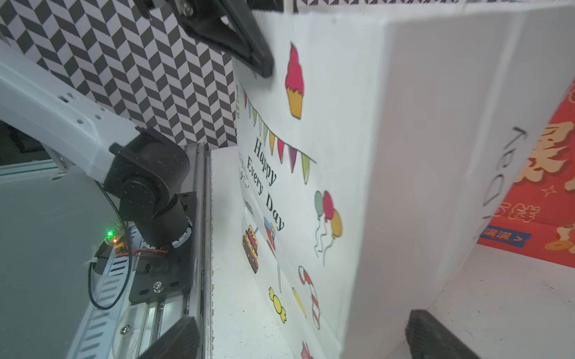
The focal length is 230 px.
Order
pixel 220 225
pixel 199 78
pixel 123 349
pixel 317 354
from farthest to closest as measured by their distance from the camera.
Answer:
pixel 199 78 → pixel 220 225 → pixel 123 349 → pixel 317 354

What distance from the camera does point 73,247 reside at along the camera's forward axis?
1.096 feet

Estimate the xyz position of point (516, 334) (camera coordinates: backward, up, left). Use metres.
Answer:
(-0.246, -0.160, -0.252)

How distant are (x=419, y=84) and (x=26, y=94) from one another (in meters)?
0.32

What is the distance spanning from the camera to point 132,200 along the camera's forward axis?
26.4cm

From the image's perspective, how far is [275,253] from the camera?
0.650 feet

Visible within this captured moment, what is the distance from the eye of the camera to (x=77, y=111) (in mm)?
235

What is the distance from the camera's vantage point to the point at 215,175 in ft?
1.55

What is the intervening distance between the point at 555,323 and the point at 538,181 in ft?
0.50

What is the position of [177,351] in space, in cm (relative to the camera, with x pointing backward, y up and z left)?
(-7.7, -5.6, 3.8)

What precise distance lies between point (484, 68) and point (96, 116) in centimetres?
31.6

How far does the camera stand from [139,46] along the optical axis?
0.47 m

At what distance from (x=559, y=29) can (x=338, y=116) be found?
0.346 feet

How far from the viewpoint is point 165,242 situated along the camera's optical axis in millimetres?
317

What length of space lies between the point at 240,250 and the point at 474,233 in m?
0.27

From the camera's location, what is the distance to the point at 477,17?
7.5 centimetres

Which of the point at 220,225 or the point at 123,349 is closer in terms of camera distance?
the point at 123,349

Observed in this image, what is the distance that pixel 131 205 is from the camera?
26.9 cm

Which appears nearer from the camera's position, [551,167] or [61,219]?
[551,167]

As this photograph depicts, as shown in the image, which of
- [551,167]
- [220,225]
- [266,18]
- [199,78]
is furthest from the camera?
[199,78]

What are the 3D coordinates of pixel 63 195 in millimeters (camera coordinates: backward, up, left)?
(-426, -28, 411)

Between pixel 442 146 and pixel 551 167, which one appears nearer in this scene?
pixel 442 146

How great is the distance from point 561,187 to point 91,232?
62.8 centimetres
